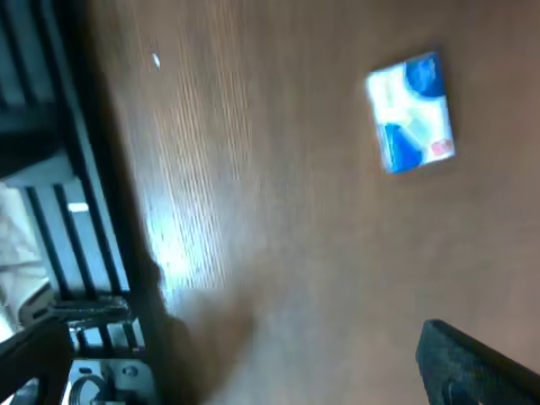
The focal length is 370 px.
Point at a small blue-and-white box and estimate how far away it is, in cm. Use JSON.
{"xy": [405, 86], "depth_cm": 17.7}
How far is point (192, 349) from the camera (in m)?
0.273
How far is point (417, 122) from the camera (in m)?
0.182
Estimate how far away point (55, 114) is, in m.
0.207
